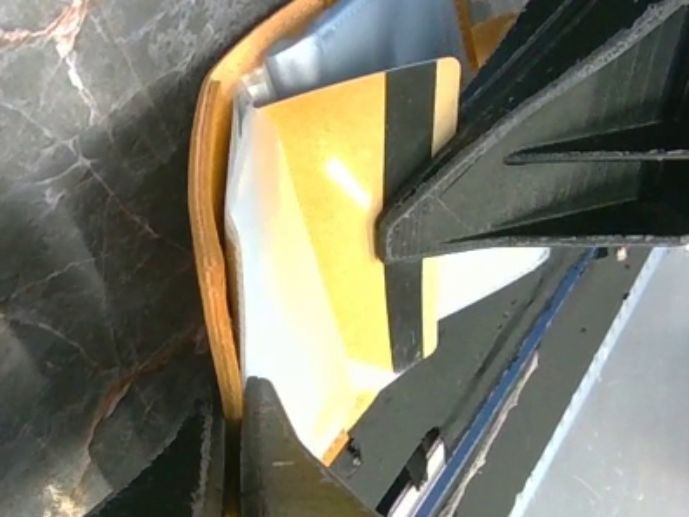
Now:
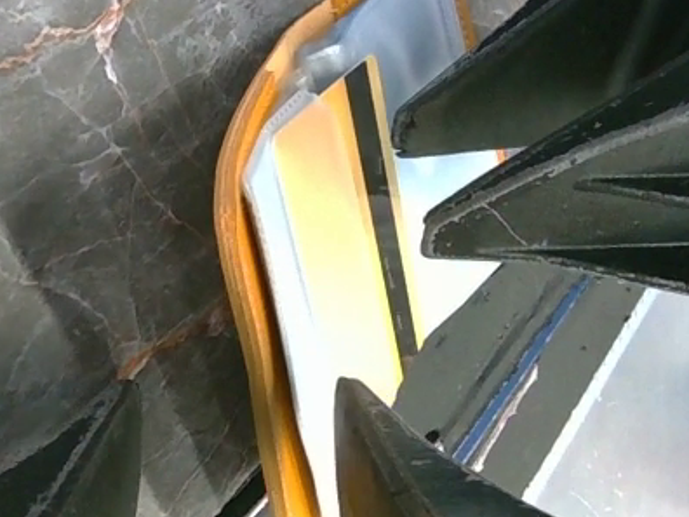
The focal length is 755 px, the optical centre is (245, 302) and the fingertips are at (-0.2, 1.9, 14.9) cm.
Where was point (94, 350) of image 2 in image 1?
[71, 382]
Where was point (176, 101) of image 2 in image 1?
[150, 104]
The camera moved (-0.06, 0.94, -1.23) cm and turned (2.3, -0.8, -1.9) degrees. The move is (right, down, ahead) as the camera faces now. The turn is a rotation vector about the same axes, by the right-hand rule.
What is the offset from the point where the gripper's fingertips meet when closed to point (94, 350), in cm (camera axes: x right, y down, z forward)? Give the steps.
In image 1: (71, 382)
Lens distortion: small
Corrected for the turn = (71, 382) rotated by (-2.3, 0.8, 1.9) degrees = (78, 407)
Parallax in y = 407 - 350 = 57 px
Pixels from centre = 407 - 302 = 105 px
Depth = (focal length · move down - pixels from centre · move ahead) / parallax = (755 · 0.94 - 105 · (-1.23)) / 57 = (709.7 - (-129.15)) / 57 = 838.85 / 57 = 14.7 cm
Right of the camera = (x - centre x) · depth / focal length = (94 - 245) · 14.7 / 755 = -2.9 cm
Down from the camera = (y - centre y) · depth / focal length = (350 - 302) · 14.7 / 755 = 0.9 cm
From the fingertips = (right, down, depth) - fingertips = (-2.9, 0.9, 14.7) - (-0.2, 1.9, 14.9) = (-2.7, -1.0, -0.2) cm
Between the fingers? maybe
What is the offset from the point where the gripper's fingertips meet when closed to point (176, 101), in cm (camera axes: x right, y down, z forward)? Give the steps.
In image 1: (150, 104)
Lens distortion: small
Corrected for the turn = (150, 104) rotated by (-2.3, 0.8, 1.9) degrees = (168, 134)
Parallax in y = 134 - 101 = 33 px
Pixels from centre = 134 - 302 = -168 px
Depth = (focal length · move down - pixels from centre · move ahead) / parallax = (755 · 0.94 - (-168) · (-1.23)) / 33 = (709.7 - 206.64) / 33 = 503.06 / 33 = 15.2 cm
Right of the camera = (x - centre x) · depth / focal length = (176 - 245) · 15.2 / 755 = -1.4 cm
Down from the camera = (y - centre y) · depth / focal length = (101 - 302) · 15.2 / 755 = -4.0 cm
From the fingertips = (right, down, depth) - fingertips = (-1.4, -4.0, 15.2) - (-0.2, 1.9, 14.9) = (-1.2, -5.9, 0.3) cm
Between the fingers? no
